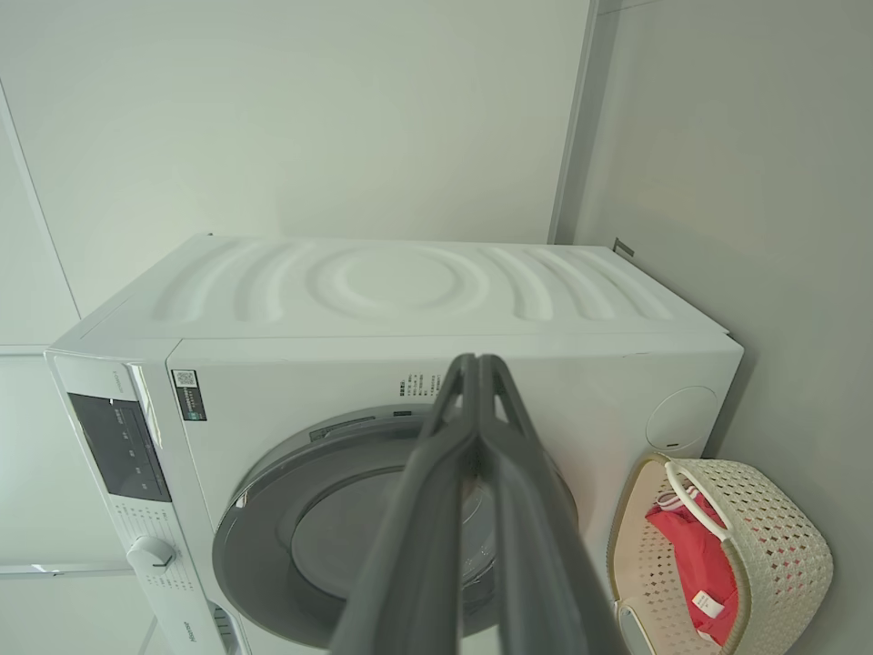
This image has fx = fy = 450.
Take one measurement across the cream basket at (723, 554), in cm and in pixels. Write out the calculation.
Physical size ~ 27.7 cm
Edges: (608, 554), (830, 554)
Size in pixels = 830 - 608 = 222 px
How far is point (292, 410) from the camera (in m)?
0.517
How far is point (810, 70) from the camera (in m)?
0.495
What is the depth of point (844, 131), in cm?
46.6
